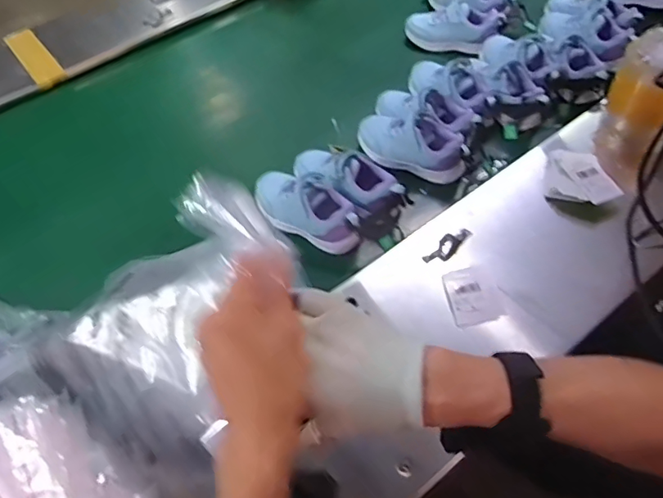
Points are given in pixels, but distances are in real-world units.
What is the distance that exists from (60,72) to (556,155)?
95.4 cm

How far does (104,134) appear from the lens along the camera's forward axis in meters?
1.06

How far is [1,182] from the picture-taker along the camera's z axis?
3.217 ft

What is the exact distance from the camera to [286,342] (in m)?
0.33

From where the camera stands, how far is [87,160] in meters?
1.06

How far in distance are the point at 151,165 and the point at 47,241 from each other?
0.851 ft

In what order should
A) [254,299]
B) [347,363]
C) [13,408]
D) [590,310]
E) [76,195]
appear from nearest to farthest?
[254,299] → [347,363] → [13,408] → [590,310] → [76,195]

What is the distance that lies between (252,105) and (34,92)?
1.404 feet

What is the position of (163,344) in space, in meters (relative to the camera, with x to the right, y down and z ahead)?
(-0.139, 0.079, 0.420)

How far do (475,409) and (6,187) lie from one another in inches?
39.22

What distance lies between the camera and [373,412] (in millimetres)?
360

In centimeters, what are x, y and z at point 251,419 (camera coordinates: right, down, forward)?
(-4.9, 10.4, 31.1)

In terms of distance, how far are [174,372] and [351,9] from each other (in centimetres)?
94.8

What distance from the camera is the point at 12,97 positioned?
99.2 cm

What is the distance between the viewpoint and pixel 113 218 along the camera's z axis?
1.09m

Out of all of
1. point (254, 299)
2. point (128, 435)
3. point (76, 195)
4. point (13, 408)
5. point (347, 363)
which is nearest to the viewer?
point (254, 299)

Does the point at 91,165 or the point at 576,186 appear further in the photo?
the point at 91,165

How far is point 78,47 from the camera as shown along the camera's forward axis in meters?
1.07

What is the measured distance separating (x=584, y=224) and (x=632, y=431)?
1.320ft

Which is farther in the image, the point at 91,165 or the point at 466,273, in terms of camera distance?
the point at 91,165

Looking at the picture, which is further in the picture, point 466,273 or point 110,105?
point 110,105

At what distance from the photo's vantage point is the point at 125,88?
1056 mm

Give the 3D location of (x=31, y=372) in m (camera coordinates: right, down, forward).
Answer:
(-0.276, 0.113, 0.468)
